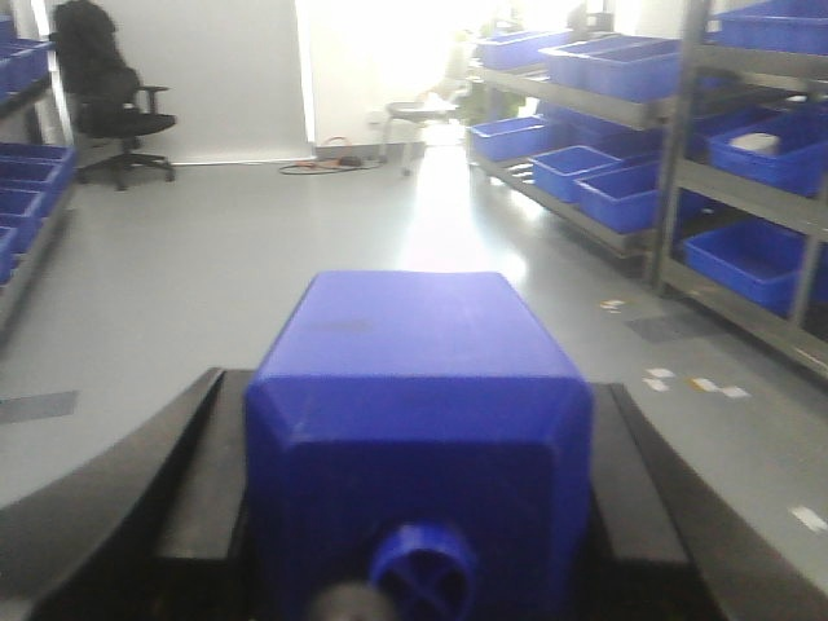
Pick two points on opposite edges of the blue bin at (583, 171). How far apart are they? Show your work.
Real size ≈ 43.6 cm
Endpoints: (534, 185), (620, 161)
Size in the image = sqrt((620 - 534)^2 + (185 - 161)^2) = 89 px
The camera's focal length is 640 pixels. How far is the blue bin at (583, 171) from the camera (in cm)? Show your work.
Depth = focal length * real size / size in the image = 640 * 43.6 / 89 = 313.5 cm
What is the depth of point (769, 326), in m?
2.08
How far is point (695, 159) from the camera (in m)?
2.35
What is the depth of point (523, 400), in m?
0.08
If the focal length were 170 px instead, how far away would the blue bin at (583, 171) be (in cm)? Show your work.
Depth = focal length * real size / size in the image = 170 * 43.6 / 89 = 83.3 cm
